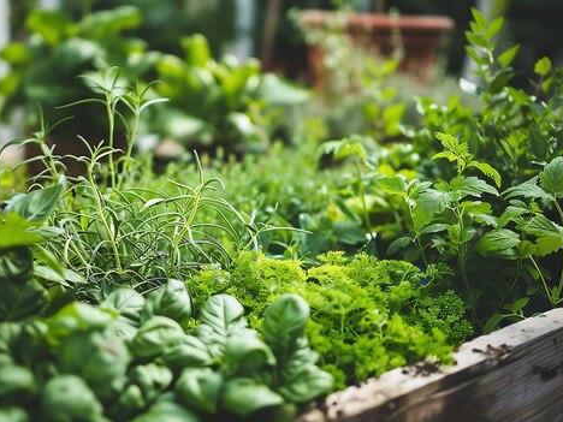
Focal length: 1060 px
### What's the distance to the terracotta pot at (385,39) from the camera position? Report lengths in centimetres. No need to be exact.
Approximately 271 centimetres.

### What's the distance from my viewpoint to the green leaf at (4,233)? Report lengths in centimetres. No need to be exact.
84 centimetres or so.

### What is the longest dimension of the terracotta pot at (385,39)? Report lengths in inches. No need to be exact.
14 inches, roughly.

